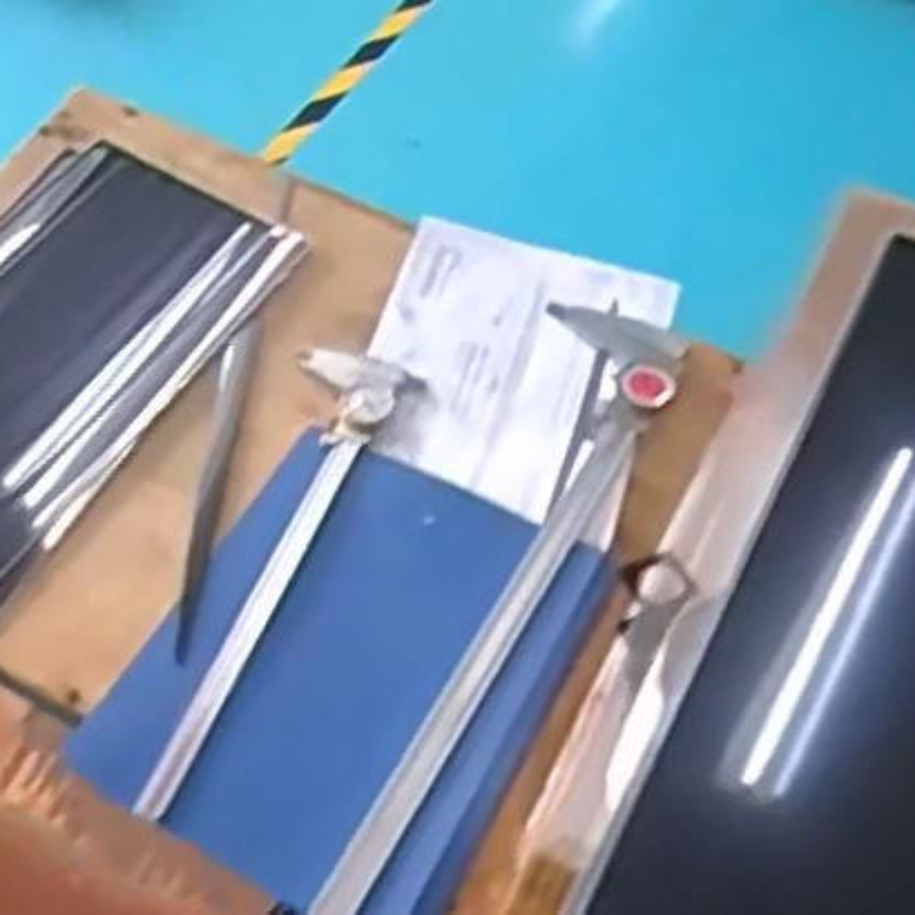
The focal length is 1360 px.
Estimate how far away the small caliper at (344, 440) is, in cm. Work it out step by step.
Edges: (401, 365), (133, 806)
Actual size: about 35.2 cm
Apparent size = sqrt((401 - 133)^2 + (806 - 365)^2) = 516 px
Depth = focal length * actual size / apparent size = 1360 * 35.2 / 516 = 92.8 cm
